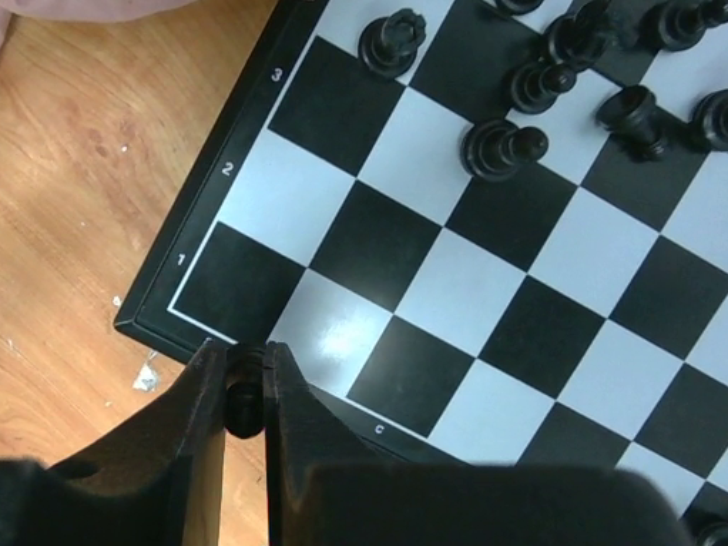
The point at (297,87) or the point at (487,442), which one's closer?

the point at (297,87)

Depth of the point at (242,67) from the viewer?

19.7 centimetres

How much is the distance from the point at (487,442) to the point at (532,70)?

11.9 centimetres

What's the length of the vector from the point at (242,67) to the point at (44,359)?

12.0 centimetres

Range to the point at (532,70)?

18.8 centimetres

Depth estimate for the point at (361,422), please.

20.5 centimetres

